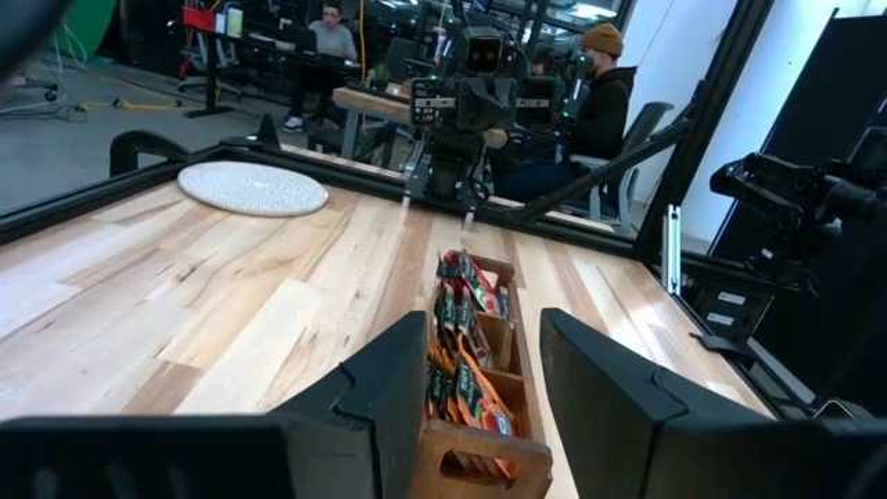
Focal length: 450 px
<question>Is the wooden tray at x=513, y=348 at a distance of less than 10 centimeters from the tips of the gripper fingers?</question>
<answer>Nope</answer>
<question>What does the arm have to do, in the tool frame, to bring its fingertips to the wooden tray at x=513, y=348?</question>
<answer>Right: 4.1 centimeters, down: 13.4 centimeters, forward: 20.8 centimeters</answer>
